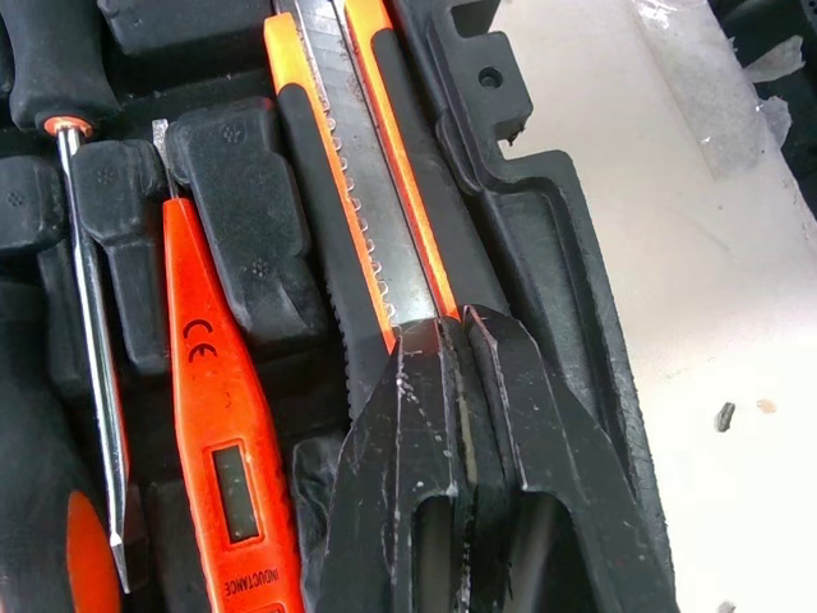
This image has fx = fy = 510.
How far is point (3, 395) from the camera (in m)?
0.09
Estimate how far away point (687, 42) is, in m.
0.13
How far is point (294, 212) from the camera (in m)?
0.10
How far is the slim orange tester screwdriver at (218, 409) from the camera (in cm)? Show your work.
True size ≈ 1.6 cm
Edge pixels: (174, 418), (264, 401)
Size in pixels = √((264 - 174)² + (418 - 401)²) = 92 px
Distance = focal length · true size / size in pixels = 510 · 1.6 / 92 = 8.9 cm
